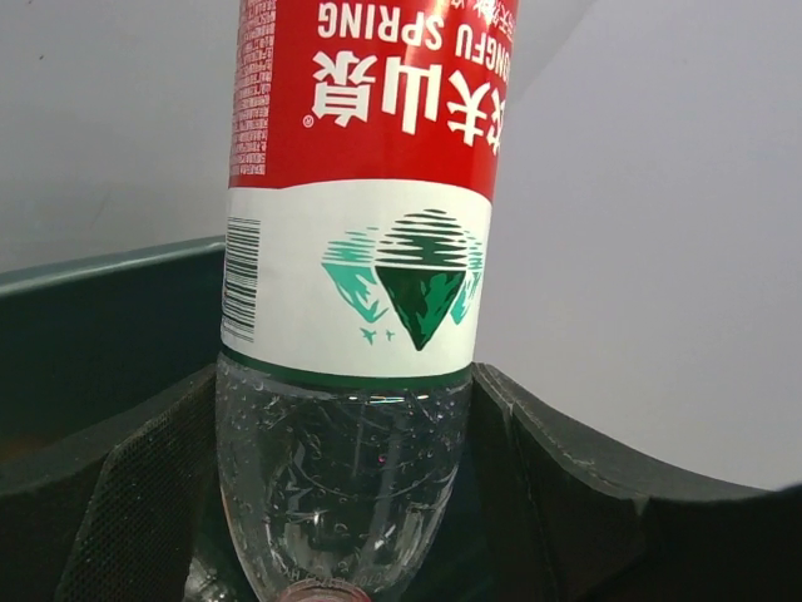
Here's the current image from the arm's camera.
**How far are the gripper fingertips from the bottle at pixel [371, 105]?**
about 7.7 cm

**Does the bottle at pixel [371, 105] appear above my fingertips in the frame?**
yes

